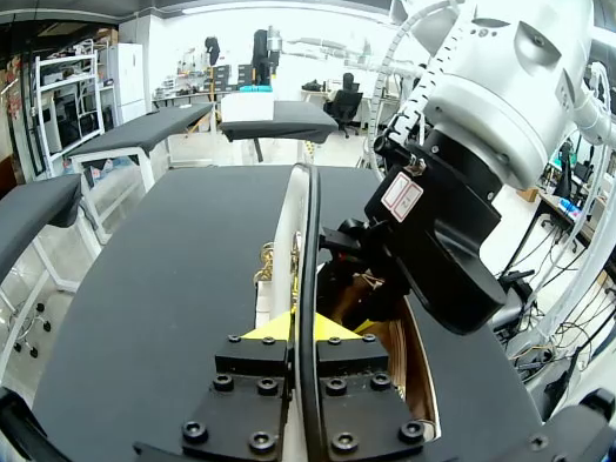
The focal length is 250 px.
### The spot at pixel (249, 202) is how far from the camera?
roughly 57.2 cm

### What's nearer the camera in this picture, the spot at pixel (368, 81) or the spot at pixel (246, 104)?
the spot at pixel (246, 104)

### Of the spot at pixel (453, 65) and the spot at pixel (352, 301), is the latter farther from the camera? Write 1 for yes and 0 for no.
1

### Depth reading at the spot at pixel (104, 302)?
roughly 28.9 cm

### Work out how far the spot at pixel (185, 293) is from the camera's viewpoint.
roughly 33.8 cm

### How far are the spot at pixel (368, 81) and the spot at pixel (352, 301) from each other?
roughly 528.2 cm

